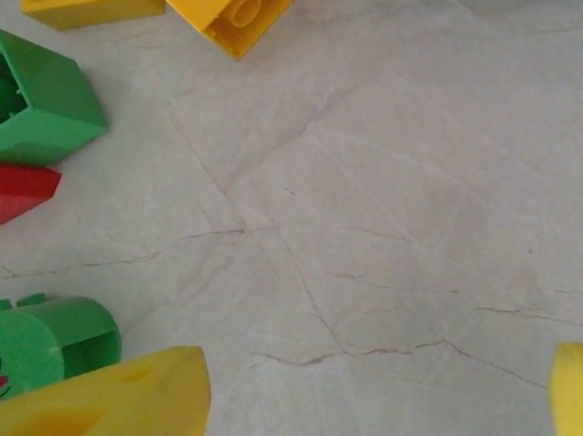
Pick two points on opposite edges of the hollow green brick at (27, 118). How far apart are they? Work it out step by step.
Actual size ≈ 4.4 cm
Opposite edges: (27, 40), (27, 164)
Size in the image = 164 - 40 = 124 px
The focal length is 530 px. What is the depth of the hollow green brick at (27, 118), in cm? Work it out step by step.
Depth = focal length · actual size / size in the image = 530 · 4.4 / 124 = 18.8 cm
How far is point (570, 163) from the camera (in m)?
0.179
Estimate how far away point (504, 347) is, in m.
0.177
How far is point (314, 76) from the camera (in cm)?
19.4
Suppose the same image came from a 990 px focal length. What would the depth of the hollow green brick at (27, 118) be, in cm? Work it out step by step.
Depth = focal length · actual size / size in the image = 990 · 4.4 / 124 = 35.1 cm
